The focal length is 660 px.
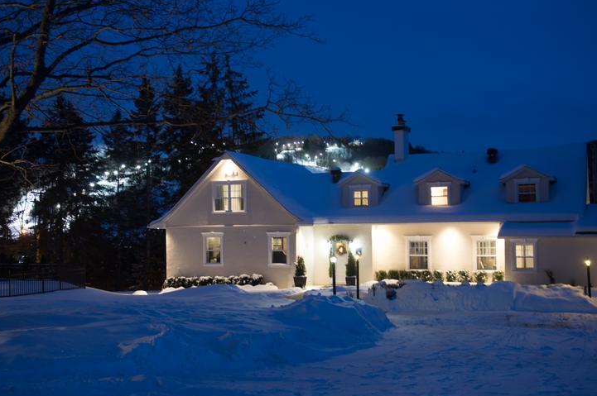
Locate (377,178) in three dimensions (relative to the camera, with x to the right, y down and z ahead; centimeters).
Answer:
(389, -93, 3206)

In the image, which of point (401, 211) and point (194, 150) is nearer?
point (401, 211)

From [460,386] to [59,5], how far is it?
8260 mm

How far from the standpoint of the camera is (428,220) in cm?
2869

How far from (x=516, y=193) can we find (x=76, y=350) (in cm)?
2266

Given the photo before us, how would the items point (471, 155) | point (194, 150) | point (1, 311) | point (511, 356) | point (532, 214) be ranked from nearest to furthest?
point (511, 356) < point (1, 311) < point (532, 214) < point (471, 155) < point (194, 150)

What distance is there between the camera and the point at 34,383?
8.76 meters

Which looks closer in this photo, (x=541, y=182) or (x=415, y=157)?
(x=541, y=182)

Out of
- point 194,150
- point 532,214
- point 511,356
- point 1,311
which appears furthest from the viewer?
point 194,150

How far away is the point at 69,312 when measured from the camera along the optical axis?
565 inches

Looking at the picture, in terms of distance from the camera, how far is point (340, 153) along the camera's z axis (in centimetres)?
2915

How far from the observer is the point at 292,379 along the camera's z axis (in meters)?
10.1

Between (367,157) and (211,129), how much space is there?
51.5m

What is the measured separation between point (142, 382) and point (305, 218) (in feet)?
67.2

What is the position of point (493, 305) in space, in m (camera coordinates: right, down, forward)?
(6.15, 3.40, 20.67)

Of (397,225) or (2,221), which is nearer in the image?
(397,225)

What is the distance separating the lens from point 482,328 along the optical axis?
16267 mm

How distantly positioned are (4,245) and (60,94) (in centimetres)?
3959

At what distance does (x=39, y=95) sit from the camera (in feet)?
34.4

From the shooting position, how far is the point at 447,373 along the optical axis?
10488 millimetres

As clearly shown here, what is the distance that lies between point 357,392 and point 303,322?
207 inches

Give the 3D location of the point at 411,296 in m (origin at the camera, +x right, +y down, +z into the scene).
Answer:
(3.68, 3.21, 21.36)

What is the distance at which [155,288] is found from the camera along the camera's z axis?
42926 millimetres
